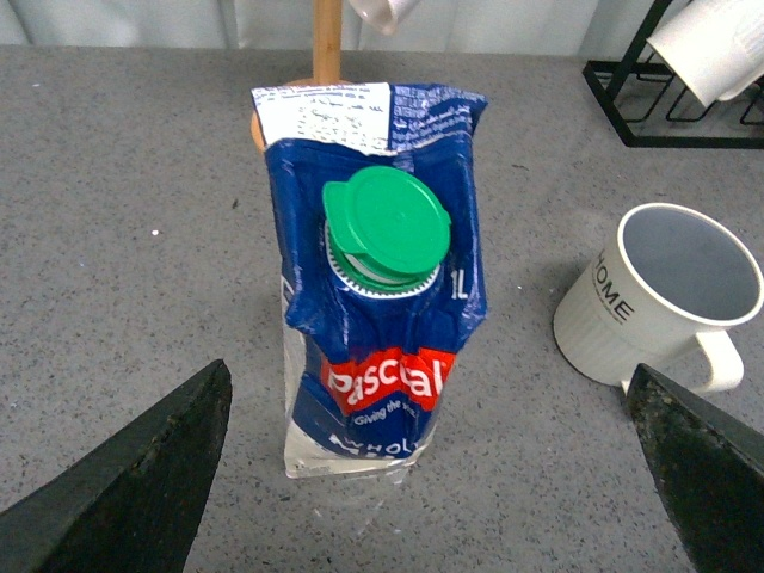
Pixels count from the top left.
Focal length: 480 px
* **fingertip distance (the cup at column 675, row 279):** 27.5 centimeters
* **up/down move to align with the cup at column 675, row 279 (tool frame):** down by 7.9 centimeters
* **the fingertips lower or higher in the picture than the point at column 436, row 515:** higher
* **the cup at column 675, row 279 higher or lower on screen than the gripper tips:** higher
